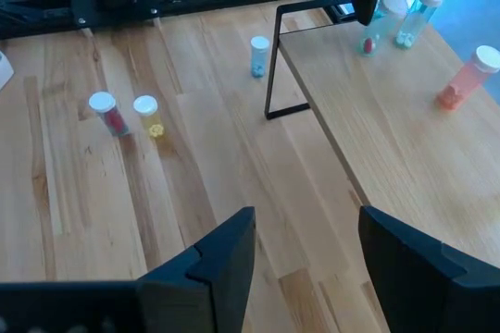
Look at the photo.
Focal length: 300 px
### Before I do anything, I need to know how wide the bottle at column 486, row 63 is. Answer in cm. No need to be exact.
~2 cm

